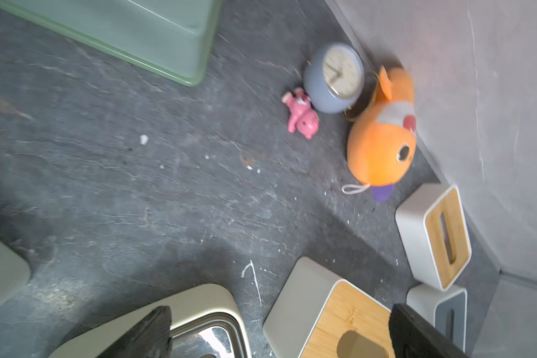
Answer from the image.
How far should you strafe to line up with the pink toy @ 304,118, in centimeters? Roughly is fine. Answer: I'd say 3 cm to the right.
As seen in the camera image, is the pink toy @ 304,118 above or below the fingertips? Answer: The pink toy @ 304,118 appears above the fingertips in the camera image.
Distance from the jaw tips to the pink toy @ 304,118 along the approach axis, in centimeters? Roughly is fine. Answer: Around 27 cm to go.
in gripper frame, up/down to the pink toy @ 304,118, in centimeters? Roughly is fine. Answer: Move 3 cm up.
